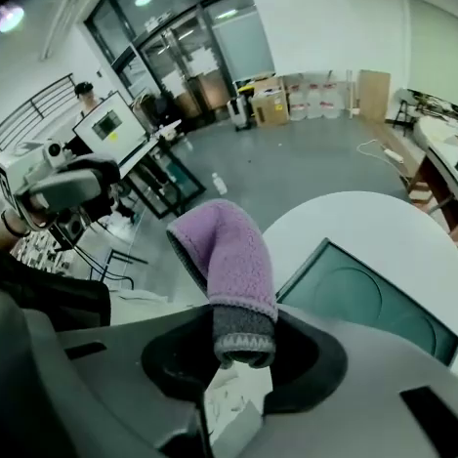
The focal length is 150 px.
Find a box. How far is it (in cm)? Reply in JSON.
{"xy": [370, 297], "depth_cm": 13.6}
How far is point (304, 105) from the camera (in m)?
1.820
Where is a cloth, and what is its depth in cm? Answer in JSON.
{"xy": [223, 252], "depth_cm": 9.4}
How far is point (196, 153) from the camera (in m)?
2.276
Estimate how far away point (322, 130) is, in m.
1.648
